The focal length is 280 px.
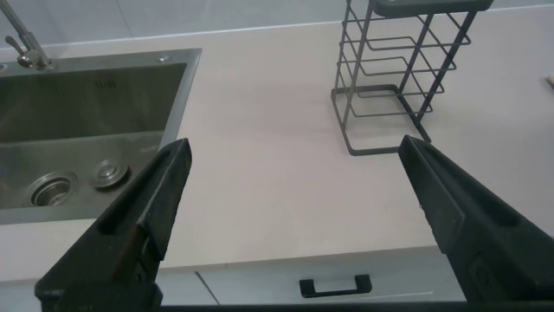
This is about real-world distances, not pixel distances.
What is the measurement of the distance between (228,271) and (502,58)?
26.63 inches

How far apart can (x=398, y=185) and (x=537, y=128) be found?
26.7 centimetres

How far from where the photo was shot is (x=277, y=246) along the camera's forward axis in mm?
321

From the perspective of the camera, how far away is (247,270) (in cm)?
34.6

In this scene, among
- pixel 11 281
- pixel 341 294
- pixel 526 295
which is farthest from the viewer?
pixel 341 294

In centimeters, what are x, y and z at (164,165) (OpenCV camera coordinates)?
(-4.2, 0.2, 10.4)

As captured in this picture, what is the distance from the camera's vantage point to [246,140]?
43.9 cm

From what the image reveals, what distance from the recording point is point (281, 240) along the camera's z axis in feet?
1.07

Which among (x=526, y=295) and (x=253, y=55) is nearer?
(x=526, y=295)

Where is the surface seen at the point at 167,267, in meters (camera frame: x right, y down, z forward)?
(-0.121, 0.119, 0.312)

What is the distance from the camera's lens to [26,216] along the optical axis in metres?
0.36

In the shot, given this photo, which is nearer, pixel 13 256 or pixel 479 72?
pixel 13 256

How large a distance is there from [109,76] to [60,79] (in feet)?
0.37

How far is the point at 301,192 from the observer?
369 mm

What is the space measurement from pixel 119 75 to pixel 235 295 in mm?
536

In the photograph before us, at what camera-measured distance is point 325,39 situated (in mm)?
662

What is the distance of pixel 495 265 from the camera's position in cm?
7.3

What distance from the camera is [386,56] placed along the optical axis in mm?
604

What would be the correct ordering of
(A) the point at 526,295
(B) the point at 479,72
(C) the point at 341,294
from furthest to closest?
(B) the point at 479,72, (C) the point at 341,294, (A) the point at 526,295

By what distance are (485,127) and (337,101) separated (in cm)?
23.5

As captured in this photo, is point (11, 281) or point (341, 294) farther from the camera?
point (341, 294)

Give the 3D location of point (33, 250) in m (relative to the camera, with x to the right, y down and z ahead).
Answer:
(-0.290, 0.108, 0.332)

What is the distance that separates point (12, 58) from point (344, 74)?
0.81 m
